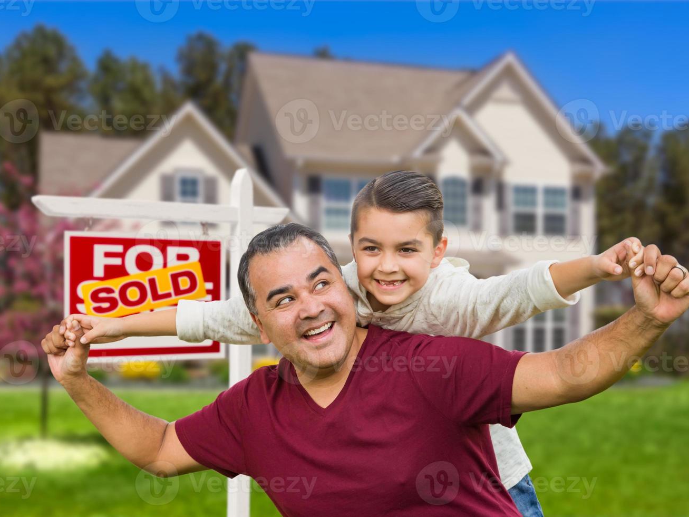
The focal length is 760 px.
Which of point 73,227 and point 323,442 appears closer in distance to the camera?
point 323,442

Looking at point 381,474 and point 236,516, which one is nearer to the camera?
point 381,474

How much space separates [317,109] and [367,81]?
249 cm

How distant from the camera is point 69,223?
12.0 m

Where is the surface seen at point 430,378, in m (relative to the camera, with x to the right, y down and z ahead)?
(0.25, 0.35, 2.24)

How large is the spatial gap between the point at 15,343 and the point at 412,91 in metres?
13.7

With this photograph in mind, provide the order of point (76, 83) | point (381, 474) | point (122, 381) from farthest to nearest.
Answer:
point (76, 83) > point (122, 381) > point (381, 474)

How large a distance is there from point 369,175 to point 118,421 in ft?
57.0

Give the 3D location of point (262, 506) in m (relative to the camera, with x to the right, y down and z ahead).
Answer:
(-0.98, 2.98, 9.16)

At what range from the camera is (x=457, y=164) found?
19.8m

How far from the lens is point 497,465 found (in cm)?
260

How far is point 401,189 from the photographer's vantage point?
2642mm

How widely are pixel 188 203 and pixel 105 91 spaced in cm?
3450

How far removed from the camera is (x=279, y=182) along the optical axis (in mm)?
20400

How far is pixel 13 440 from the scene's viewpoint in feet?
38.6

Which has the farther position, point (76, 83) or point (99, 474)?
point (76, 83)

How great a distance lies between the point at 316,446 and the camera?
7.51 feet

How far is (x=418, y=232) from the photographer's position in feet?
8.80

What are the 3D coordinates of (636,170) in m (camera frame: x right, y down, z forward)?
(12.43, -3.77, 32.71)

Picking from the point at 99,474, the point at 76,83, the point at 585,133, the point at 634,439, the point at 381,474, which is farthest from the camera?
the point at 76,83

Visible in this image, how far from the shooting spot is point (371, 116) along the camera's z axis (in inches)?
804

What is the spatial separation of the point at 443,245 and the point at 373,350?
61 cm

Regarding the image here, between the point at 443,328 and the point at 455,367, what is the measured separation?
0.36 metres
